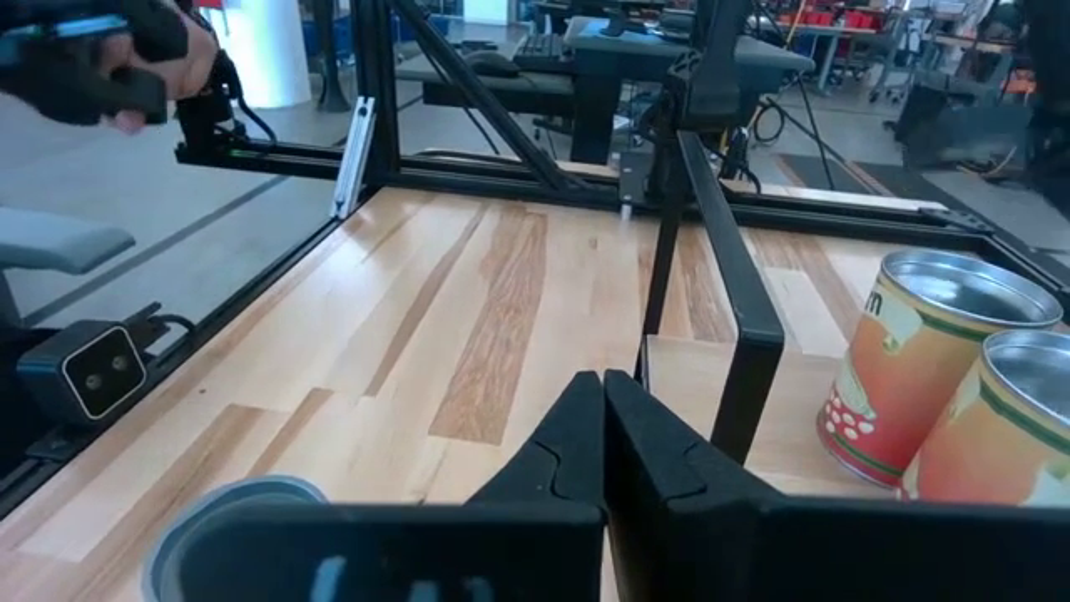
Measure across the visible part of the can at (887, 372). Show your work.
True size ≈ 11.8 cm
Edge pixels: (821, 439), (995, 266)
Size in the image = sqrt((995 - 821)^2 + (439 - 266)^2) = 245 px
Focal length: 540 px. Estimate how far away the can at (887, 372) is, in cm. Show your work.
Distance from the camera = focal length * true size / size in the image = 540 * 11.8 / 245 = 26.0 cm
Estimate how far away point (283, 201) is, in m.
2.860
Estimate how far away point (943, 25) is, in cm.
439.5
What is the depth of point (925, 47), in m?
4.524
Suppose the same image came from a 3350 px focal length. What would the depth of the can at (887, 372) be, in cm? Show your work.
Distance from the camera = focal length * true size / size in the image = 3350 * 11.8 / 245 = 161.3 cm
